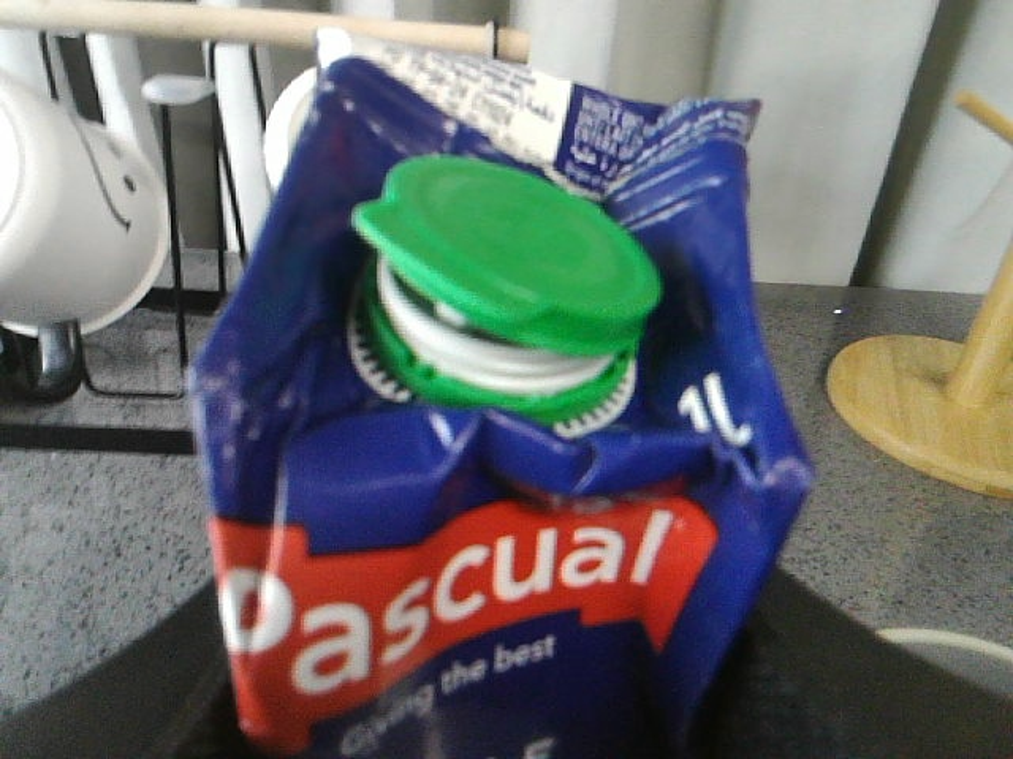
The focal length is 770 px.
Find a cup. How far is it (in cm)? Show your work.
Pixel: (83, 198)
Edges: (84, 120), (84, 332)
Apparent size = 332 - 120 = 212 px
Physical size: about 7.4 cm
Distance = focal length * physical size / apparent size = 770 * 7.4 / 212 = 26.9 cm
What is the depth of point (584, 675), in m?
0.078
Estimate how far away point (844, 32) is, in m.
0.452
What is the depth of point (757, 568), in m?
0.066
